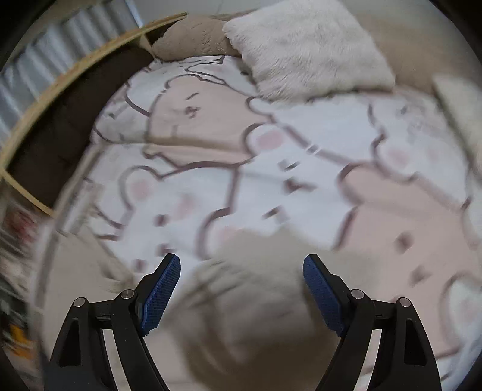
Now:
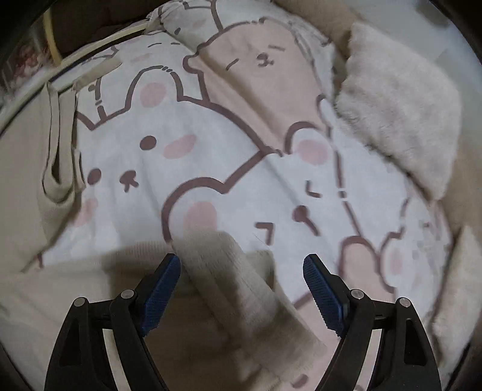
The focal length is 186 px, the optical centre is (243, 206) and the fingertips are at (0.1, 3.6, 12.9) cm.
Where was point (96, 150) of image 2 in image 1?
[130, 249]
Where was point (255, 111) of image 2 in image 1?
[212, 148]
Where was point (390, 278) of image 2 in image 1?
[402, 170]
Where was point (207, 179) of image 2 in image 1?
[212, 214]
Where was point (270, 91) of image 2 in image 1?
[212, 128]
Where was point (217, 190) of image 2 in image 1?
[224, 214]
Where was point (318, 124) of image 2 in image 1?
[259, 119]
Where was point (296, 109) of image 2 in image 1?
[238, 124]
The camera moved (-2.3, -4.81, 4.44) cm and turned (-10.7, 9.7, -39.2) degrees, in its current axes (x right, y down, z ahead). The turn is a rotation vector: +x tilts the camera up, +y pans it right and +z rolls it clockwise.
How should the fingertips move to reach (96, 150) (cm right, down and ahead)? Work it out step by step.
Same point in image 1: (130, 249)
Lens distortion: too large to triangulate
Depth by eye ~ 18.5 cm
Right of the camera ~ -19.9 cm
Down from the camera ~ -7.6 cm
Offset = (right, down, depth) - fingertips = (-19.9, -7.6, 18.5) - (0.1, 3.6, 12.9) = (-20.0, -11.2, 5.6) cm
Between the fingers? no
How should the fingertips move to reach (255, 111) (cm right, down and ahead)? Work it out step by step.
Same point in image 1: (212, 148)
Lens distortion: too large to triangulate
Depth by eye ~ 25.1 cm
Right of the camera ~ 1.9 cm
Down from the camera ~ -14.3 cm
Offset = (right, down, depth) - fingertips = (1.9, -14.3, 25.1) - (0.1, 3.6, 12.9) = (1.8, -17.9, 12.2) cm
Between the fingers? no
